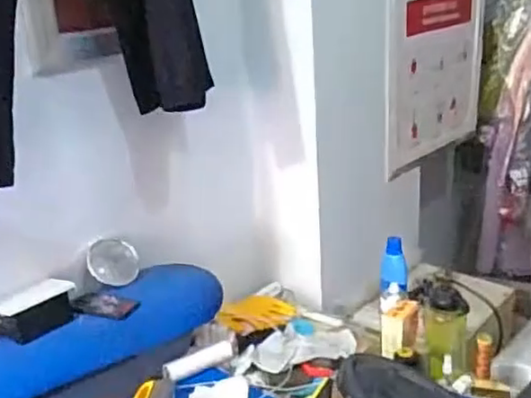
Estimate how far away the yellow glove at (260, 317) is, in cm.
172.4
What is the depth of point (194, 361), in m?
1.407
